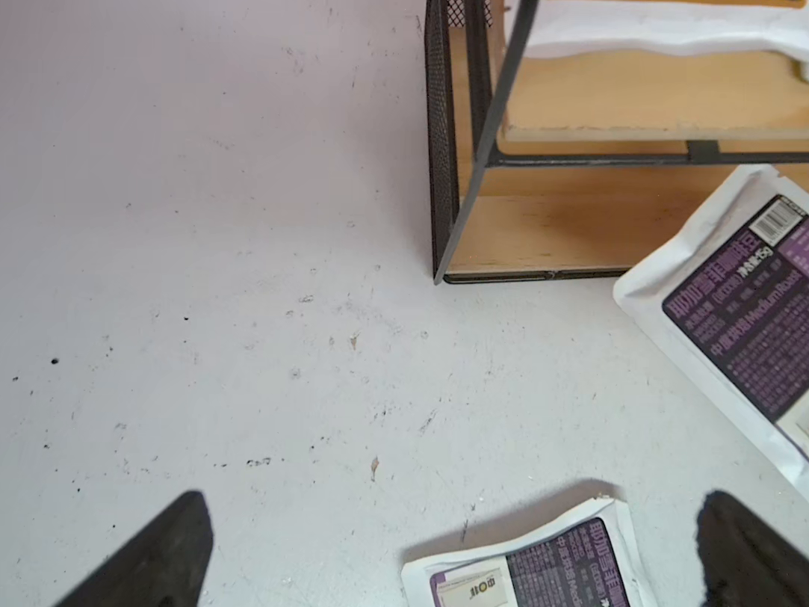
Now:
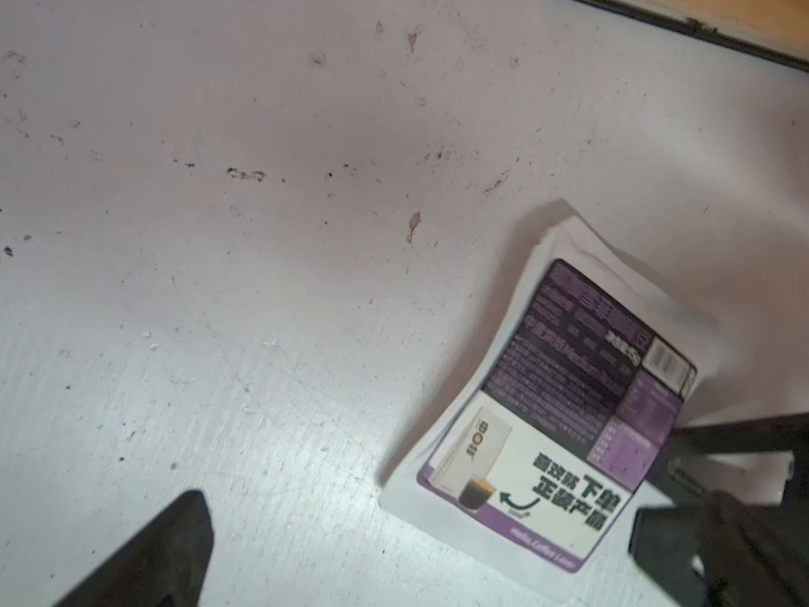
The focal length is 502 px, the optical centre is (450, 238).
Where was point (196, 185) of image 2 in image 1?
[229, 478]
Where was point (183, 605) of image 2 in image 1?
on the gripper
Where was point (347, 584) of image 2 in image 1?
out of view
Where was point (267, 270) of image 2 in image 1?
[279, 526]
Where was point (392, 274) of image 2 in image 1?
[365, 508]
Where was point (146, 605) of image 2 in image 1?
on the gripper
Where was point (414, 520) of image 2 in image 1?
out of view
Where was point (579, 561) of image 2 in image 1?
out of view
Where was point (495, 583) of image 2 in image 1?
out of view
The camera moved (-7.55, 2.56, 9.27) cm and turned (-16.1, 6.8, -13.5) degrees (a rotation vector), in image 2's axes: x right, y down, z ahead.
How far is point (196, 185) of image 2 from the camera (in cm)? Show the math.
Same point in image 1: (229, 478)
Lens distortion: small, but non-square pixels can throw off triangulation
Estimated depth ≈ 16.7 cm
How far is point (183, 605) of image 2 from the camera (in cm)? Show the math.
Same point in image 1: it moves with the camera, so can't triangulate
Estimated depth ≈ 8.6 cm
